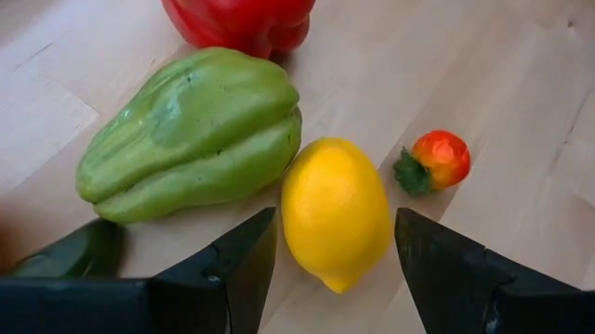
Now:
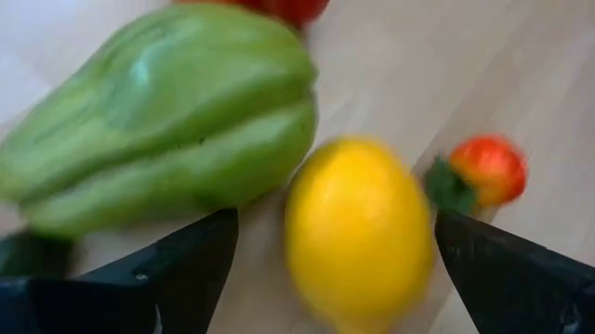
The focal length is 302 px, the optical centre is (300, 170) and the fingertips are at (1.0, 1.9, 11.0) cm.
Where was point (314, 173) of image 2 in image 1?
[301, 170]
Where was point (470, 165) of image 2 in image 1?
[426, 156]
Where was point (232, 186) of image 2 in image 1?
[242, 183]
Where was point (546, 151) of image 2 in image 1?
[498, 141]
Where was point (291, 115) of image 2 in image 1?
[280, 129]
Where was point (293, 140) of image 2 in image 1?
[282, 147]
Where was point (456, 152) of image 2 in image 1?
[417, 145]
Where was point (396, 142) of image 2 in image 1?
[372, 138]
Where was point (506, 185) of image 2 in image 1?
[452, 172]
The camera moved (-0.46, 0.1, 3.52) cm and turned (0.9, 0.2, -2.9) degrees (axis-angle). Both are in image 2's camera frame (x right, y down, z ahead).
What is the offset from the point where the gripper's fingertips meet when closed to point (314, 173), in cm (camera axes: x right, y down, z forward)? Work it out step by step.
Same point in image 1: (301, 170)
Lens distortion: small
Without the rotation = (301, 170) rotated by (-0.9, -0.2, 2.9) degrees = (300, 175)
Parallax in x = 300 - 314 = -14 px
Pixels from centre = 300 - 300 = 0 px
Depth = (focal length · move right - pixels from centre · move ahead) / parallax = (302 · (-0.46) - 0 · 3.52) / (-14) = (-138.92 - 0) / (-14) = -138.92 / (-14) = 9.9 cm
Right of the camera = (x - centre x) · depth / focal length = (314 - 300) · 9.9 / 302 = 0.5 cm
Down from the camera = (y - centre y) · depth / focal length = (173 - 170) · 9.9 / 302 = 0.1 cm
Offset = (right, down, depth) - fingertips = (0.5, 0.1, 9.9) - (1.0, 1.9, 11.0) = (-0.5, -1.8, -1.1) cm
Between the fingers? no
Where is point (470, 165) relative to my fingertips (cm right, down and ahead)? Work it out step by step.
Same point in image 1: (426, 156)
Lens distortion: small
Without the rotation = (426, 156) rotated by (-0.9, -0.2, 2.9) degrees = (425, 167)
Parallax in x = 425 - 470 = -45 px
Pixels from centre = 425 - 300 = 125 px
Depth = (focal length · move right - pixels from centre · move ahead) / parallax = (302 · (-0.46) - 125 · 3.52) / (-45) = (-138.92 - 440) / (-45) = -578.92 / (-45) = 12.9 cm
Right of the camera = (x - centre x) · depth / focal length = (470 - 300) · 12.9 / 302 = 7.3 cm
Down from the camera = (y - centre y) · depth / focal length = (165 - 170) · 12.9 / 302 = -0.2 cm
Offset = (right, down, depth) - fingertips = (7.3, -0.2, 12.9) - (1.0, 1.9, 11.0) = (6.3, -2.1, 1.9) cm
Between the fingers? no
